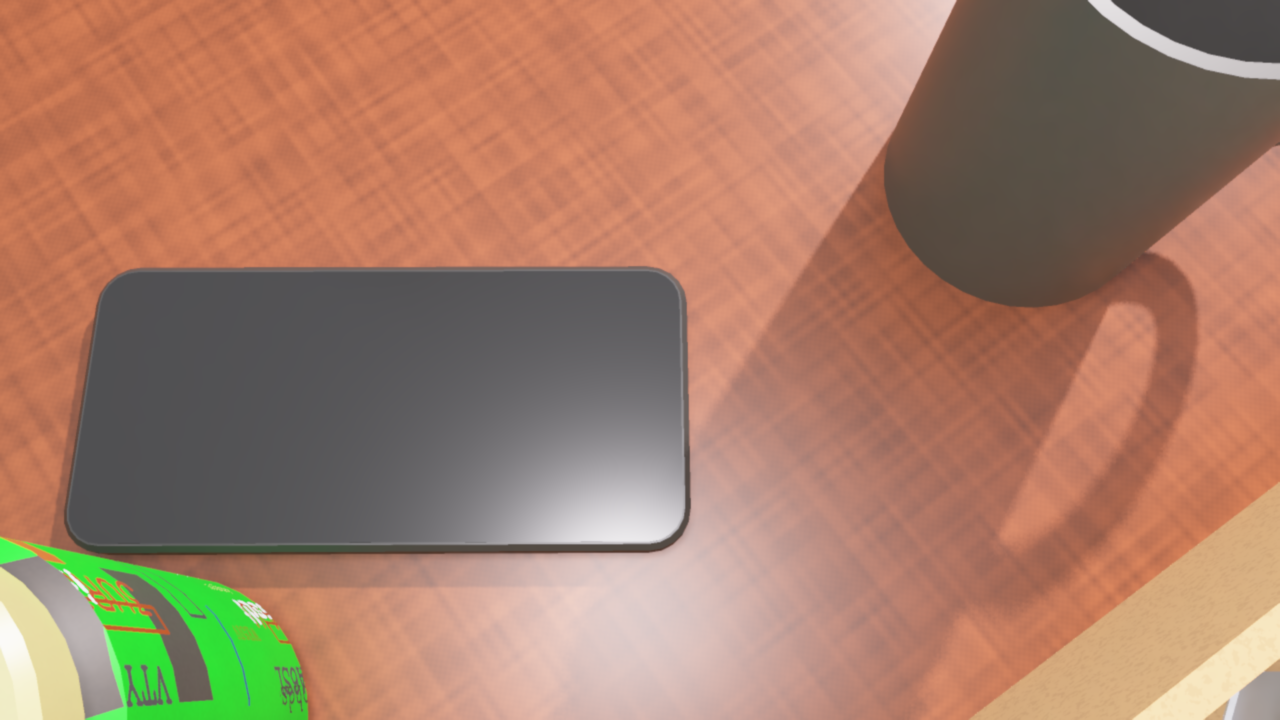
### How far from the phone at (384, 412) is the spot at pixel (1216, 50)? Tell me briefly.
Straight-line distance, the spot at pixel (1216, 50) to the phone at (384, 412): 8.6 inches.

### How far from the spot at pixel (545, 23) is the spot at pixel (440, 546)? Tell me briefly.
Straight-line distance, the spot at pixel (440, 546) to the spot at pixel (545, 23): 6.0 inches.

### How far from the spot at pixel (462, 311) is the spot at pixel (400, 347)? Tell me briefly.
Straight-line distance, the spot at pixel (400, 347) to the spot at pixel (462, 311): 0.7 inches.

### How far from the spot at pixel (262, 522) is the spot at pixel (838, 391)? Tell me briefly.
Straight-line distance, the spot at pixel (838, 391) to the spot at pixel (262, 522): 5.8 inches.

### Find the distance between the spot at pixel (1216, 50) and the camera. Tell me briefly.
The spot at pixel (1216, 50) is at a depth of 9.6 inches.

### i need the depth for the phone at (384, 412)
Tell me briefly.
The distance from the camera to the phone at (384, 412) is 10.2 inches.

